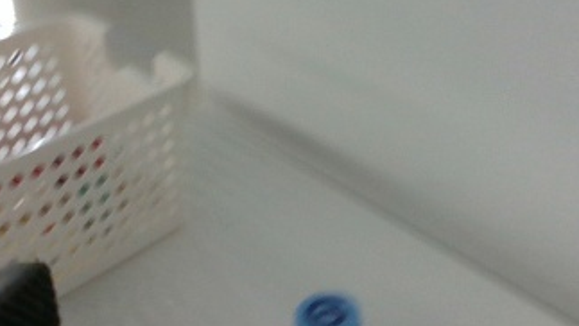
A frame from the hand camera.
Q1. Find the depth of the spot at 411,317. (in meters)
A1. ~0.622 m

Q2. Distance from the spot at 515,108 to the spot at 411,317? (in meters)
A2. ~0.178 m

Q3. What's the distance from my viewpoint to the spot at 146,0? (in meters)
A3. ~0.949 m

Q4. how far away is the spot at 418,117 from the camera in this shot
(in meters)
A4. ~0.684 m

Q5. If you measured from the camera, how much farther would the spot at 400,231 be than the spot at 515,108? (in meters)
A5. ~0.110 m

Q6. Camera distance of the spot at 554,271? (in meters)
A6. ~0.640 m

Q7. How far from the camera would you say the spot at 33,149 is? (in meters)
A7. ~0.570 m

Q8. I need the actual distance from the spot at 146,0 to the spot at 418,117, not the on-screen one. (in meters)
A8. ~0.414 m

